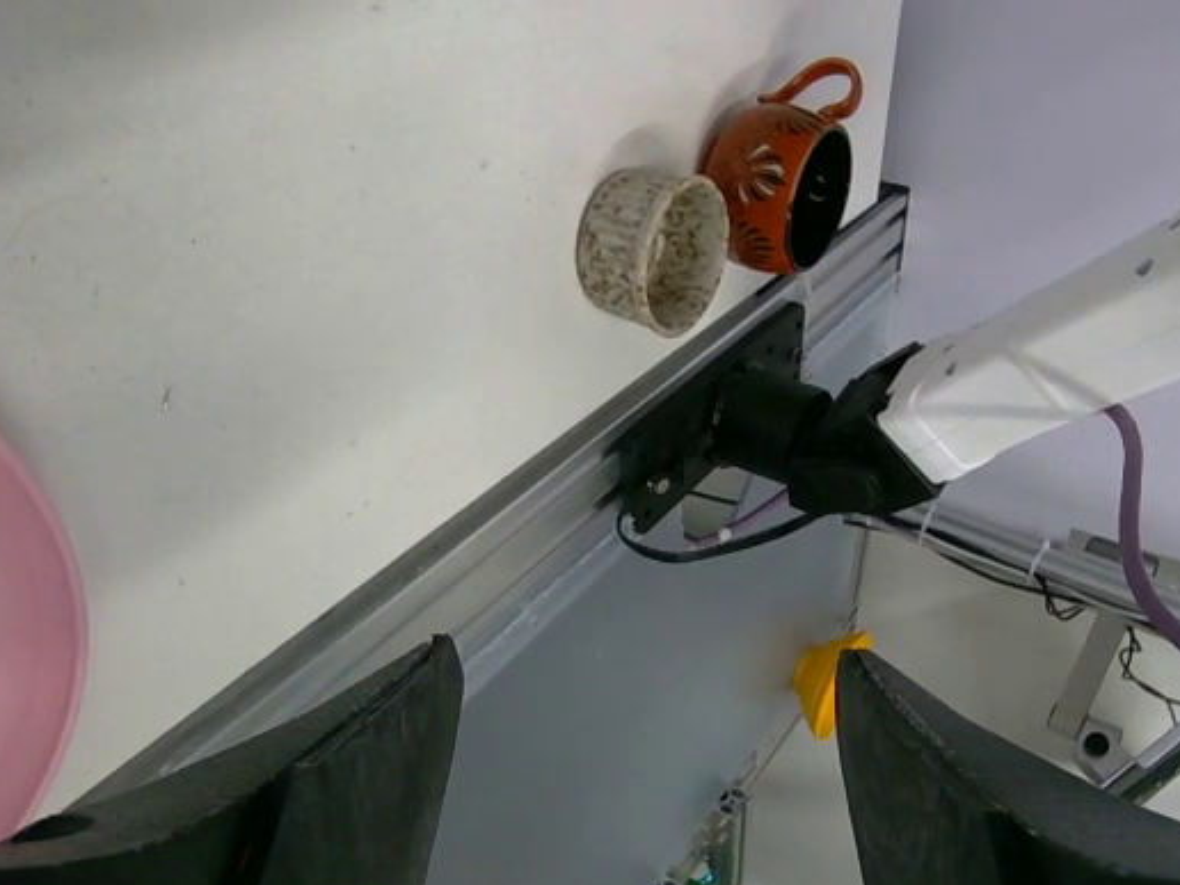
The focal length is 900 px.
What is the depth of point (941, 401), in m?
0.446
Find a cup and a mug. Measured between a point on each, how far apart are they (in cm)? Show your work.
Cup: pixel (675, 238), depth ≈ 44.0 cm
Mug: pixel (778, 161), depth ≈ 42.9 cm
Offset across the image ≈ 6.0 cm
Depth offset = 44.0 - 42.9 = 1.1 cm
Total distance = sqrt(offset across the image^2 + depth offset^2) = sqrt(6.0^2 + 1.1^2) = 6.1 cm
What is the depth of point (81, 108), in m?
0.220
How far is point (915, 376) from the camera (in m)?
0.461
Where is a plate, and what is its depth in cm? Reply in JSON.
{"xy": [21, 618], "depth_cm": 23.7}
